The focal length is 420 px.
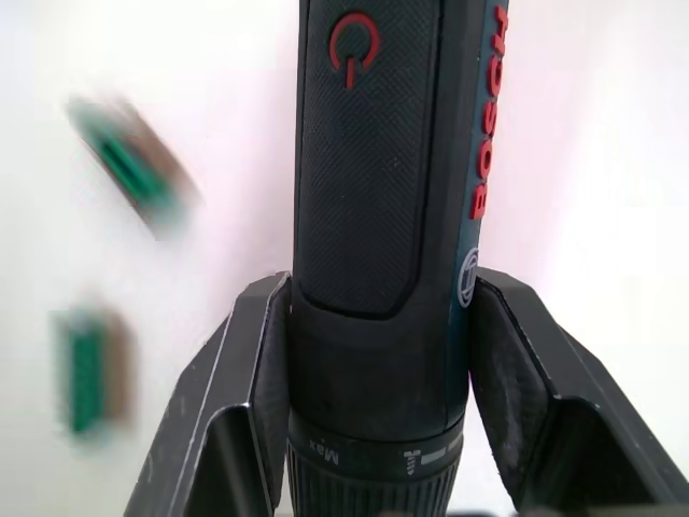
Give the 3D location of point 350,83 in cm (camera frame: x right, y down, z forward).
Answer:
(0.1, -2.7, 6.6)

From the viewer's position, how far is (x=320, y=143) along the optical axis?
7.1 centimetres

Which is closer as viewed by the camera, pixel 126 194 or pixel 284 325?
pixel 284 325

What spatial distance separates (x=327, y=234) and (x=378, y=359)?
2.3 centimetres

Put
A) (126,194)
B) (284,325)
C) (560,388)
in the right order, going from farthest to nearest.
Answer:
(126,194) > (284,325) > (560,388)

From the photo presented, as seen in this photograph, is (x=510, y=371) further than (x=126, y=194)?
No

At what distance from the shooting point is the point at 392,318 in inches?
2.81

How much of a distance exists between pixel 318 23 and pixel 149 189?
0.393 ft

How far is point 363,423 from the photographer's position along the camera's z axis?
0.250 ft

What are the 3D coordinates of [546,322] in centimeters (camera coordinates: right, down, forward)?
(3.2, 1.1, 6.8)

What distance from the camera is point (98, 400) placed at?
0.168 metres

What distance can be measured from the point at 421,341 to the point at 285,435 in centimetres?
3.1

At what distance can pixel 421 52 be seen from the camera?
62mm

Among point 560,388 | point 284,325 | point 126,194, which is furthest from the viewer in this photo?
point 126,194

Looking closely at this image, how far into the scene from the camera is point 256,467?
64 mm

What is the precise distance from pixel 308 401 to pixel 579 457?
0.046m

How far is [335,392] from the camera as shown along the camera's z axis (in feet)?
0.252

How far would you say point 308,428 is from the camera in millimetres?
81

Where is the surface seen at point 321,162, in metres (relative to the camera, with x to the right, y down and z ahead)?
(-0.004, -0.016, 0.071)

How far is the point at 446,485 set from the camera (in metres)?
0.086

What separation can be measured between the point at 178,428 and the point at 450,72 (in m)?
0.064
